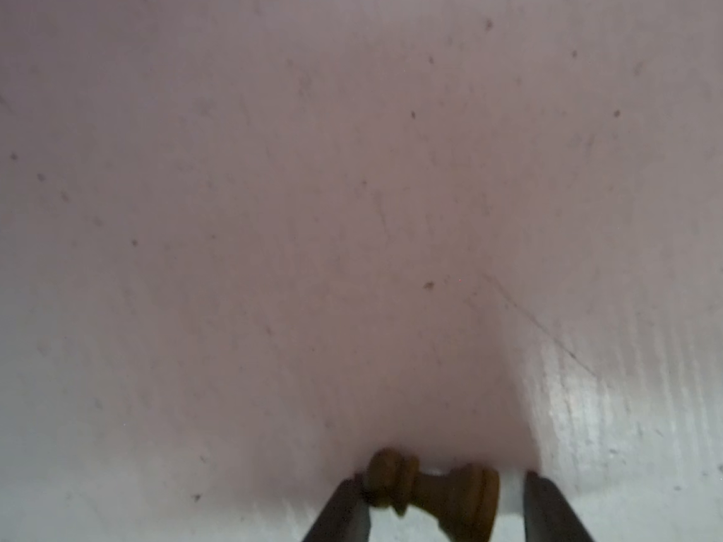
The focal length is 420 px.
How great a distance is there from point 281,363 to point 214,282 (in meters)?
0.020

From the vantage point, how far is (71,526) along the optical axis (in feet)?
0.365

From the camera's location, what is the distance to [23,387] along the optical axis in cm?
10.2

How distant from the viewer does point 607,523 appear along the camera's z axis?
91 millimetres

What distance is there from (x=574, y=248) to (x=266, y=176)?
0.059m

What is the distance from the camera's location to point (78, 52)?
0.265 ft

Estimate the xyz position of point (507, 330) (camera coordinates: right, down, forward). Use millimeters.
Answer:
(30, 11, 82)

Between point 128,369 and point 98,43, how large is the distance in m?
0.057

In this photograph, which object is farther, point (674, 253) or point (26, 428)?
point (26, 428)

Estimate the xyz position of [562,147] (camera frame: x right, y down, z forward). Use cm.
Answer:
(3.6, -2.1, 7.0)

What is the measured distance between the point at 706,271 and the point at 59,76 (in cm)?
12.1

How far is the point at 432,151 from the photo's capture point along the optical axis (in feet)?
0.245

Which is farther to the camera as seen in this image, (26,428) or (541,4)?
(26,428)

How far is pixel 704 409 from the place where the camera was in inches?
3.10

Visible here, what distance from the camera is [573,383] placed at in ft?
0.273

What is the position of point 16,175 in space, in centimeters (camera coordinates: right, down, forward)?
(-6.0, -1.6, 8.9)

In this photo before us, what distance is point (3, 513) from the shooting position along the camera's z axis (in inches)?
4.42

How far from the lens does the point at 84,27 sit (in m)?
0.080

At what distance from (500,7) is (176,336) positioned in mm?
84

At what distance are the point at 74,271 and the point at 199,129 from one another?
1.44 inches

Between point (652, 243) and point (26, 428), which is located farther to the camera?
point (26, 428)
